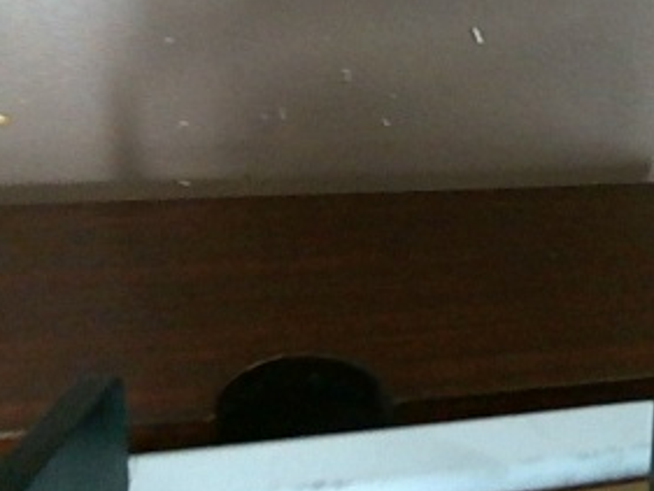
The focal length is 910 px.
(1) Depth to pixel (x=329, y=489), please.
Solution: ~0.167 meters
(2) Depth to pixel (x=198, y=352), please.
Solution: ~0.230 meters
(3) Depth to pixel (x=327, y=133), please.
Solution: ~0.300 meters
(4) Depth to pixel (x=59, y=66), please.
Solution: ~0.273 meters
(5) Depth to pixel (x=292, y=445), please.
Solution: ~0.173 meters
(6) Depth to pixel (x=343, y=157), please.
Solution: ~0.305 meters
